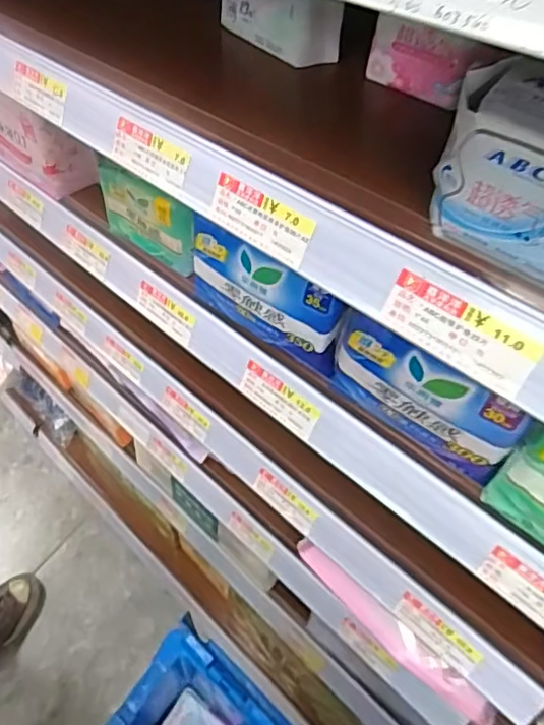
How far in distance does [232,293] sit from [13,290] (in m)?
0.669

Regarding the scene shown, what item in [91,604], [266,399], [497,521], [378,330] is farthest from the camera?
[91,604]

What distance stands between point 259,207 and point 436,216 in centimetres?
8.9

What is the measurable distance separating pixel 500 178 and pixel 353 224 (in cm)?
6.9

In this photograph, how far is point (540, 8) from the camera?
15.2cm

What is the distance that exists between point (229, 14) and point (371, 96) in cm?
12.3

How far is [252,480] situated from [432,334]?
36.9cm

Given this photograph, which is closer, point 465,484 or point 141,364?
point 465,484

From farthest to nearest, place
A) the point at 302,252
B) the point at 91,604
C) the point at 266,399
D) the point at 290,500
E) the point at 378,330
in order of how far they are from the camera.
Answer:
the point at 91,604 → the point at 290,500 → the point at 266,399 → the point at 378,330 → the point at 302,252

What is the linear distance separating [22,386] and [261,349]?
118.8 centimetres

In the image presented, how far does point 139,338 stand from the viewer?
649 millimetres

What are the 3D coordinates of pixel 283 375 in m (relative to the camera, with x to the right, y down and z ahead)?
(0.004, 0.003, 0.441)

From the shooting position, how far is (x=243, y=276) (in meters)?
0.393

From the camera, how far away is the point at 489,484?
0.390 m

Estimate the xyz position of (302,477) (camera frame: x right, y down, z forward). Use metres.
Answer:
(0.021, 0.095, 0.583)

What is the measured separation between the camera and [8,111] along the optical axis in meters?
0.466

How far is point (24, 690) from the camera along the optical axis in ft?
4.592

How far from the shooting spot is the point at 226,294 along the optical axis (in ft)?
1.391

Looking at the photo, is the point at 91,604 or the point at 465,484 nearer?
the point at 465,484

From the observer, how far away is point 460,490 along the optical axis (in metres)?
0.406

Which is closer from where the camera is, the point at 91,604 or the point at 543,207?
the point at 543,207

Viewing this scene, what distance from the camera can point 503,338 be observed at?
0.266 m

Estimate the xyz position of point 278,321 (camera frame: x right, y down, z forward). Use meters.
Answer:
(0.001, -0.033, 0.408)
